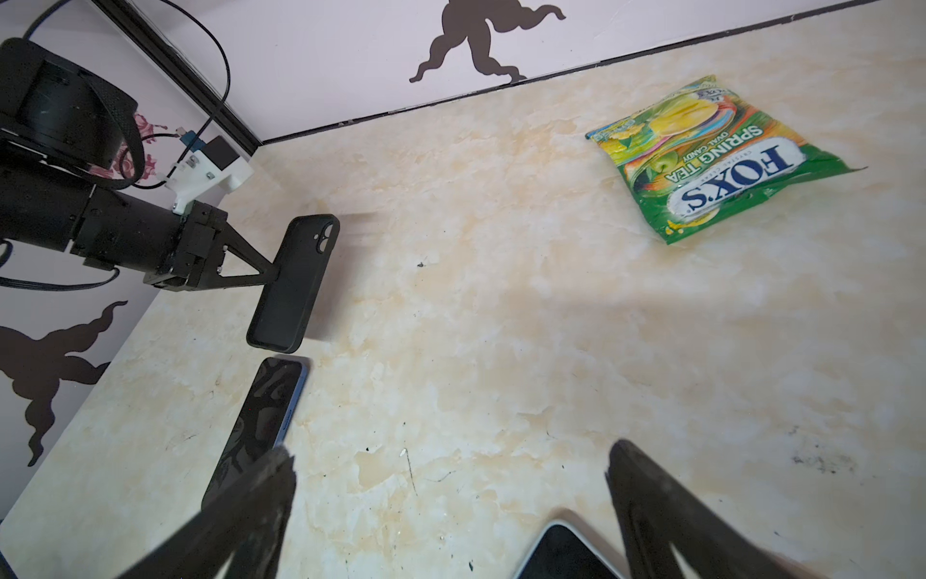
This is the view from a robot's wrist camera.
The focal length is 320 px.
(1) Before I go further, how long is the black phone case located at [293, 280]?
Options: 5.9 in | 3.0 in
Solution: 5.9 in
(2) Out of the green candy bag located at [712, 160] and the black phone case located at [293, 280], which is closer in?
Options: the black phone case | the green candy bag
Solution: the green candy bag
